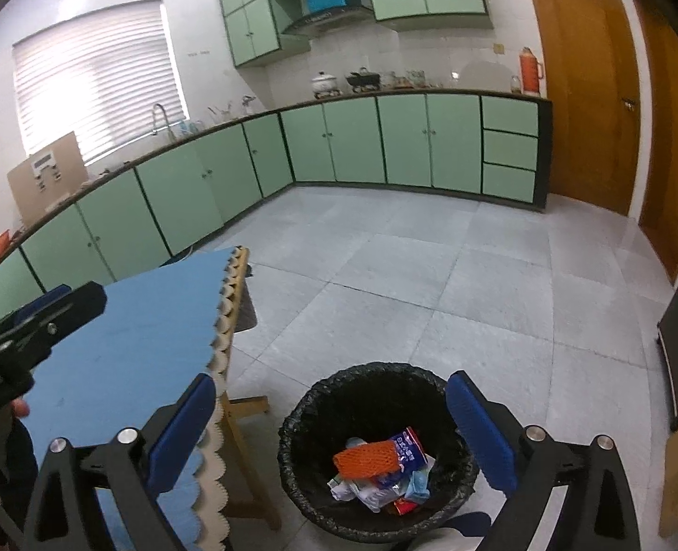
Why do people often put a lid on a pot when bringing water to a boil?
A lid traps heat, so the water boils sooner.

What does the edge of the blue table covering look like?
It has a scalloped border in a pale tan colour.

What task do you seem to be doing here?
Putting trash in a bin

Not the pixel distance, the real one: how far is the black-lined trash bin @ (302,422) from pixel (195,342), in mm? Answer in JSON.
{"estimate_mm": 238}

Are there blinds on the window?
Yes, there are.

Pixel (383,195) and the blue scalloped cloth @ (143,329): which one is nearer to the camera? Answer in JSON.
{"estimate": "blue scalloped cloth @ (143,329)"}

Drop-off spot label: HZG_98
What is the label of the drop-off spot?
The drop-off spot is labelled HZG_98.

